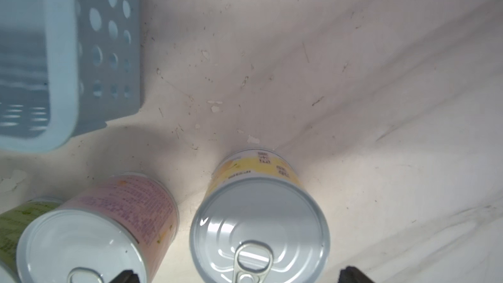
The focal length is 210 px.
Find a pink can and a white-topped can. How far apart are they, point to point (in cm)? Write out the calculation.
Pink can: at (110, 231), depth: about 11.6 cm
White-topped can: at (258, 231), depth: about 11.7 cm
Difference across the image: about 8.0 cm
Depth difference = 11.7 - 11.6 = 0.1 cm
Distance = sqrt(difference across the image^2 + depth difference^2) = sqrt(8.0^2 + 0.1^2) = 8.0 cm
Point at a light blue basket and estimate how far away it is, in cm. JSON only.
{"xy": [38, 37], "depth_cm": 15.1}
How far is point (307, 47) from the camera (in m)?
0.150
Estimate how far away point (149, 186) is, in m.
0.162
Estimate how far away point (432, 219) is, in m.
0.176
